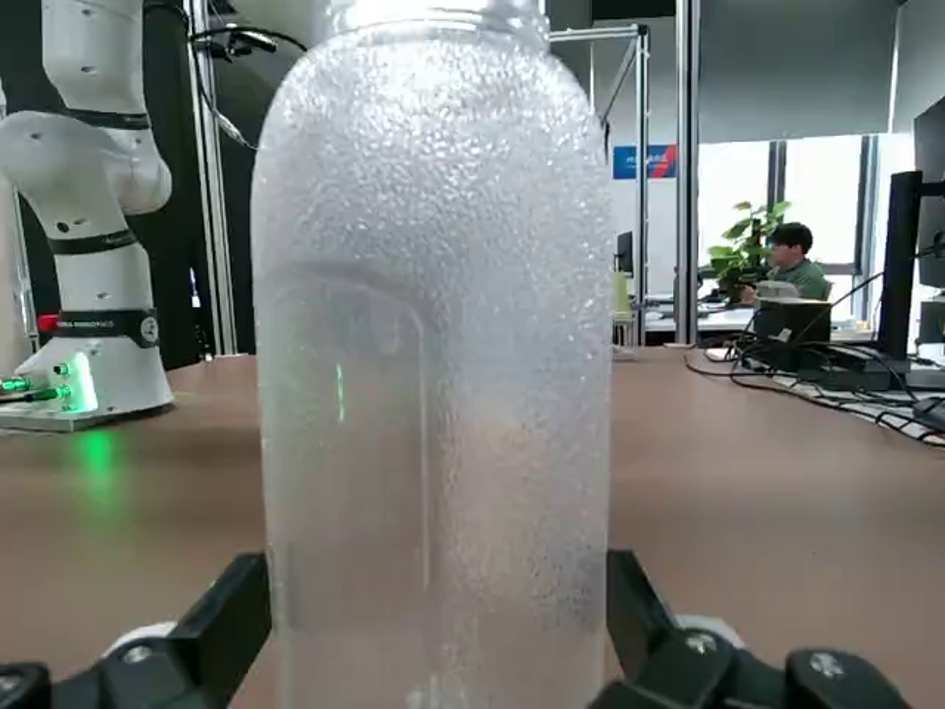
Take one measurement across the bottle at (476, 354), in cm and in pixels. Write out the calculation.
True size ≈ 7.6 cm
Opposite edges: (259, 354), (610, 354)
Size in the image = 610 - 259 = 351 px
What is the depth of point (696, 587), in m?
0.32
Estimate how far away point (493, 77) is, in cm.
11.1
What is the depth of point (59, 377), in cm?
71.8
